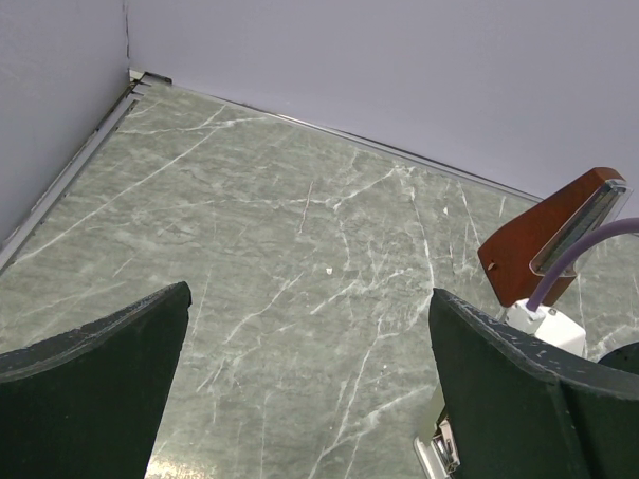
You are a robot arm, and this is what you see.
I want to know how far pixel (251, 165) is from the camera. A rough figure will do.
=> 604mm
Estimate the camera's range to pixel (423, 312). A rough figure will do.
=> 525mm
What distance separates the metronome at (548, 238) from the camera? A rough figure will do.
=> 512mm
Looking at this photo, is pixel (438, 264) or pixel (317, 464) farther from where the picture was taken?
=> pixel (438, 264)
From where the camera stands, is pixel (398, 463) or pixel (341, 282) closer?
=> pixel (398, 463)
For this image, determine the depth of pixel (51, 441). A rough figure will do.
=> 75mm
